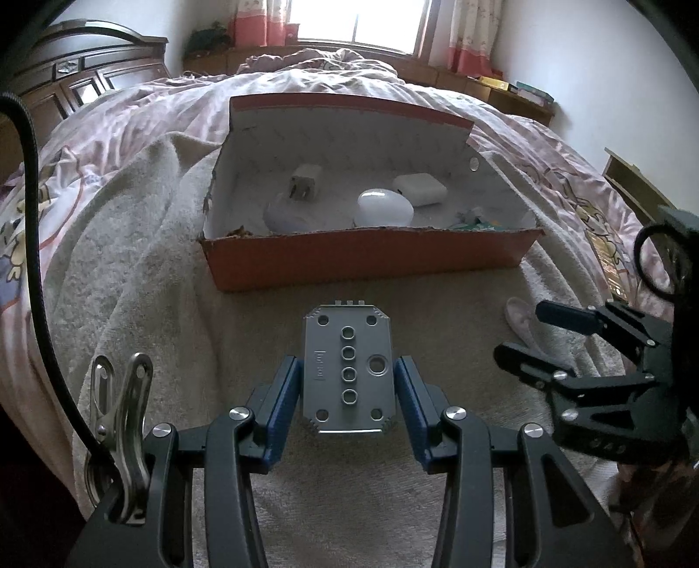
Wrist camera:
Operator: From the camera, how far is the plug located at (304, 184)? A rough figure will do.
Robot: Close to 23 cm.
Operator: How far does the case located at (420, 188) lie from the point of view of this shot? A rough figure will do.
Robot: The depth is 25 cm.
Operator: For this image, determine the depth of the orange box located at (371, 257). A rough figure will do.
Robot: About 17 cm.
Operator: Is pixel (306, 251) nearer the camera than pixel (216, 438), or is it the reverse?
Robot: The nearer one is pixel (216, 438).
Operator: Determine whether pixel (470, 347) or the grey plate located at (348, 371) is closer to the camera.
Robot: The grey plate located at (348, 371) is in front.
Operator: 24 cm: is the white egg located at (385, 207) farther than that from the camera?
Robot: no
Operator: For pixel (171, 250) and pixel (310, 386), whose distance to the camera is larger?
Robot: Pixel (171, 250), I'd say.
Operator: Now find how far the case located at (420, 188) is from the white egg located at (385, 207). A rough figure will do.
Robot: About 10 cm.
